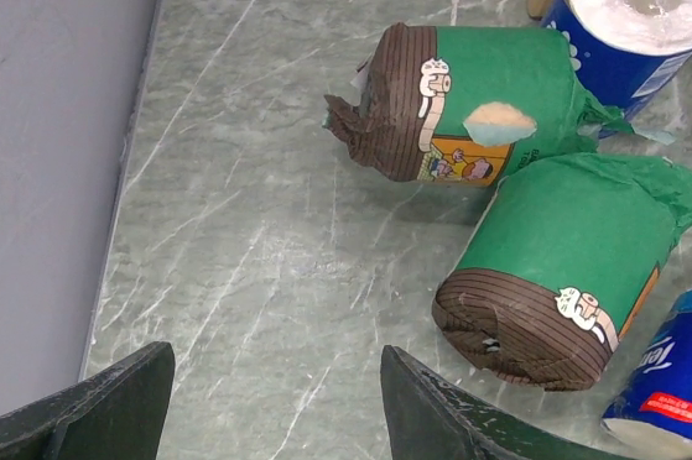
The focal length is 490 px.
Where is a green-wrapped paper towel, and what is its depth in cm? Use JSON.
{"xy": [577, 233], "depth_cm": 29.0}
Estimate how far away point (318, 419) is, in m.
0.379
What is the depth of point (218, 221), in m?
0.421
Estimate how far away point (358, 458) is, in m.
0.371
